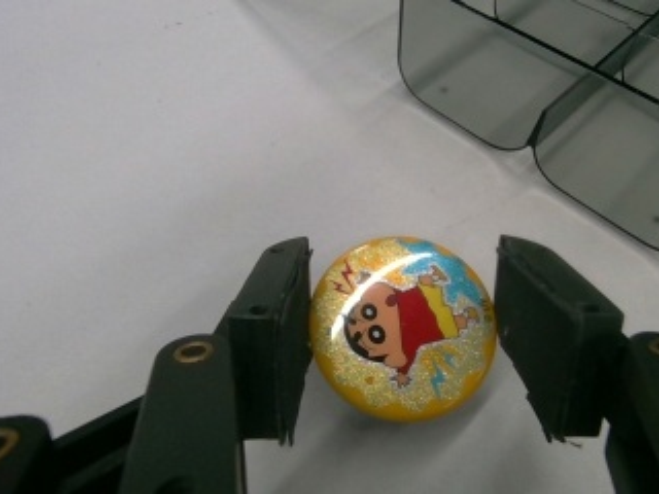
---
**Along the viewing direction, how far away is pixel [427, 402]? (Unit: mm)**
83 millimetres

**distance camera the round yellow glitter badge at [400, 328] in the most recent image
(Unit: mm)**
87 millimetres

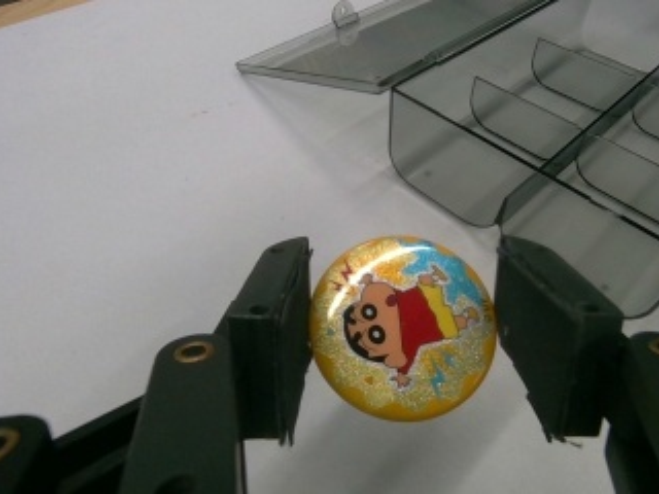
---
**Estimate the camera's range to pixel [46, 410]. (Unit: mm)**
148 millimetres

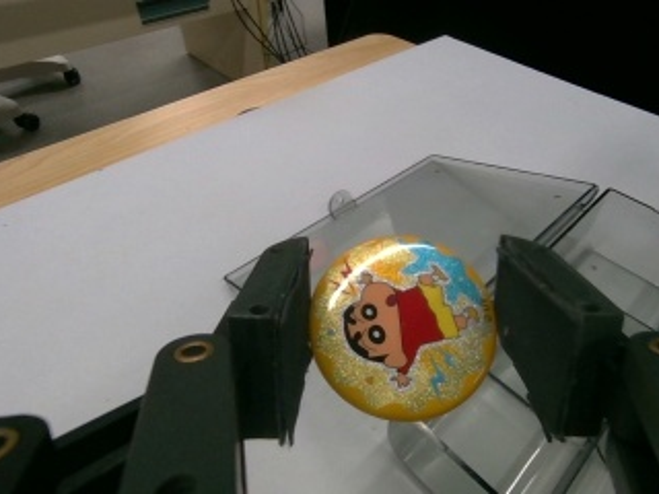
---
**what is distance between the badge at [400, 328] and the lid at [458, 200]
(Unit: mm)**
233 millimetres

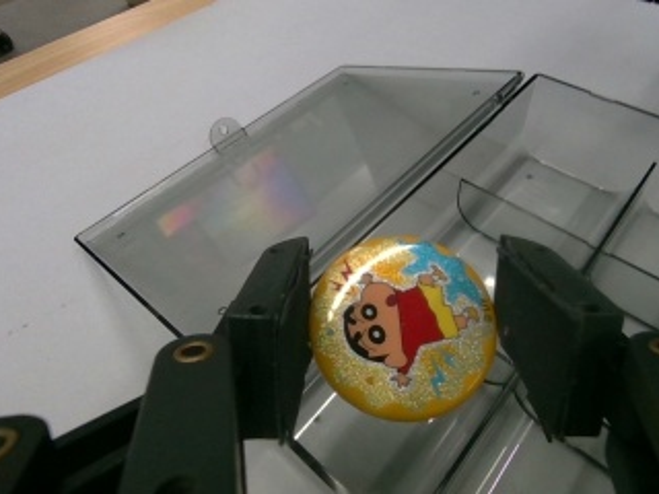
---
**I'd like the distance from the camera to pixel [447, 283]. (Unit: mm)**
93 millimetres

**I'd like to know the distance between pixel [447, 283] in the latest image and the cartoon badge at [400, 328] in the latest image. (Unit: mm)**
15 millimetres

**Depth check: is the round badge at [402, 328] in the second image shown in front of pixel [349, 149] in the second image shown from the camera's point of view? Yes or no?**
yes

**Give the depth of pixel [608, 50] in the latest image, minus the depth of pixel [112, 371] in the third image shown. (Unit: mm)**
59 millimetres

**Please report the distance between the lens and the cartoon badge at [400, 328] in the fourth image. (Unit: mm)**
88 millimetres

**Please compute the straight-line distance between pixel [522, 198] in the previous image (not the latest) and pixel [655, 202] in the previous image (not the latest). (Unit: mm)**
95 millimetres

